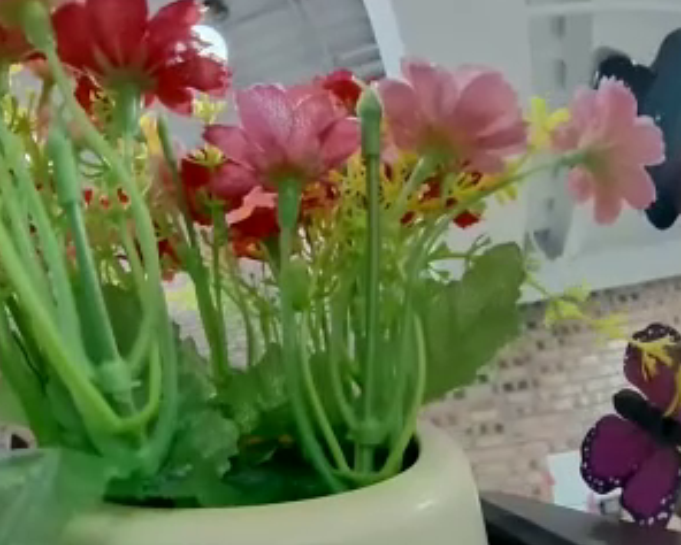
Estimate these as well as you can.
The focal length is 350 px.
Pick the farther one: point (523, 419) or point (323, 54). Point (323, 54).
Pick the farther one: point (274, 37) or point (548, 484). Point (274, 37).
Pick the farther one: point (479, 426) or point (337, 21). Point (337, 21).
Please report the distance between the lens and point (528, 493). Approx. 1.23 metres.
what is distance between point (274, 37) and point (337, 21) Approx. 0.71 metres.
